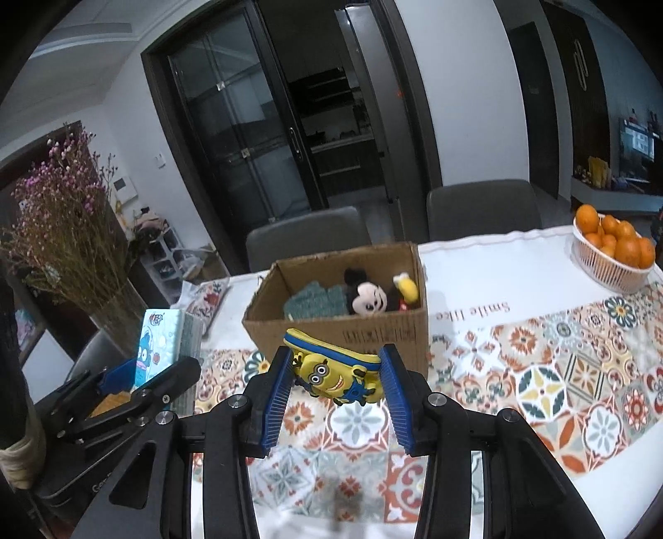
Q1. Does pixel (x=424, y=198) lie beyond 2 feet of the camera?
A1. Yes

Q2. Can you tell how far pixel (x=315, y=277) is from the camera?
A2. Approximately 1.4 feet.

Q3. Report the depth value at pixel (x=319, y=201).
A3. It's about 5.0 feet away.

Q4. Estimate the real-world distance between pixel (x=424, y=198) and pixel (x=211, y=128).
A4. Just about 4.9 feet.

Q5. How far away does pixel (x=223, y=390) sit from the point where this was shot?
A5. About 1.4 feet from the camera.

